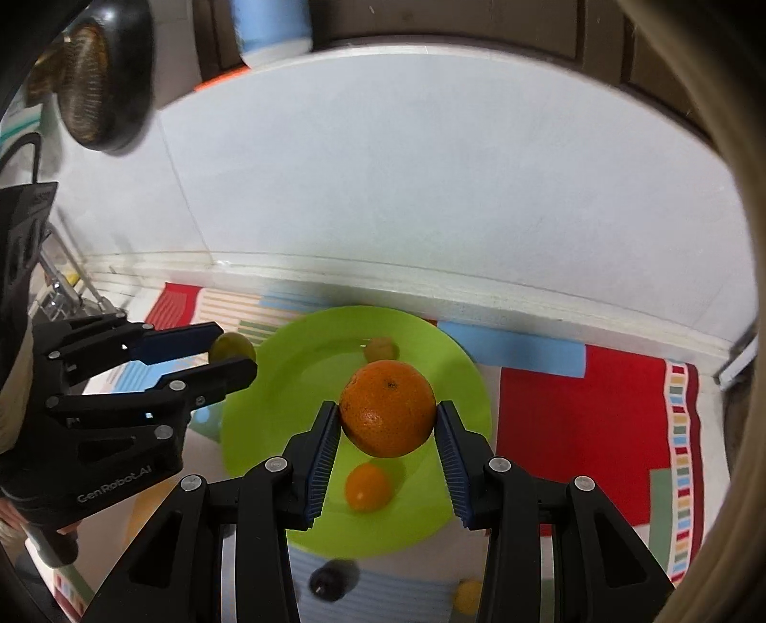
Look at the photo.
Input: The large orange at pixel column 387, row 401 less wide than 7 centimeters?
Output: Yes.
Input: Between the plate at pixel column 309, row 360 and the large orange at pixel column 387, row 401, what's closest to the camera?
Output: large orange
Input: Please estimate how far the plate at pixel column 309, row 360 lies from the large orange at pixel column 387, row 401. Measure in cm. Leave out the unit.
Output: 16.9
